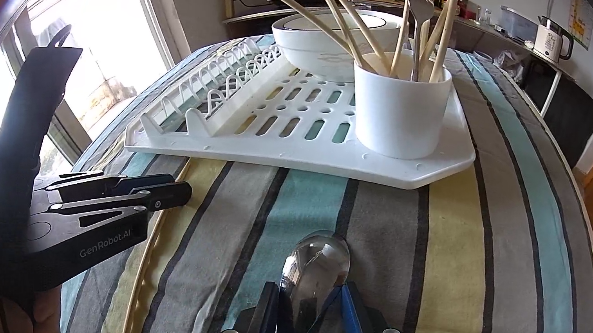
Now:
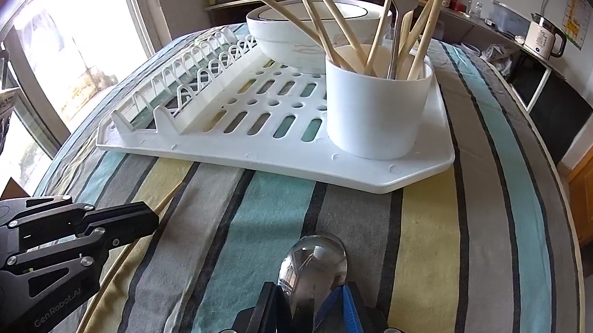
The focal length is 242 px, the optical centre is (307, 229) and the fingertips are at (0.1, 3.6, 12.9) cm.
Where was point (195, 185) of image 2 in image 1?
[229, 183]
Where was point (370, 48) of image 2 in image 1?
[393, 55]
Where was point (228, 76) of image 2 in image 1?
[256, 83]
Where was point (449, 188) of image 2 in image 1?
[471, 187]
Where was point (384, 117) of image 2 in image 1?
[409, 119]
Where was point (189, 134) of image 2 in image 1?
[221, 136]
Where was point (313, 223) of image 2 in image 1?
[346, 218]
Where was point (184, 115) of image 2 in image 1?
[215, 119]
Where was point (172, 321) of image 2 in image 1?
[204, 313]
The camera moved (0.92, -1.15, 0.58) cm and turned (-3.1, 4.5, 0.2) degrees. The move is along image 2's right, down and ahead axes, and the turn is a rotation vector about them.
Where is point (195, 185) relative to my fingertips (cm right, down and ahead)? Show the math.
Match in image 1: (229, 183)
Lens distortion: too large to triangulate
Depth ~ 16.3 cm
Right of the camera ~ -8.3 cm
Down from the camera ~ -3.3 cm
From the fingertips = (right, down, depth) - fingertips = (-8.3, -3.3, 16.3) - (0.1, 3.6, 12.9) = (-8.4, -6.9, 3.4) cm
Would the fingertips close on that exact spot? no
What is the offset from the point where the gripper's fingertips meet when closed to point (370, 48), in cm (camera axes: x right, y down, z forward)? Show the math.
Match in image 1: (393, 55)
Lens distortion: too large to triangulate
Depth ~ 13.0 cm
Right of the camera ~ 4.4 cm
Down from the camera ~ -12.8 cm
From the fingertips = (right, down, depth) - fingertips = (4.4, -12.8, 13.0) - (0.1, 3.6, 12.9) = (4.3, -16.4, 0.1) cm
Would the fingertips close on that exact spot? no
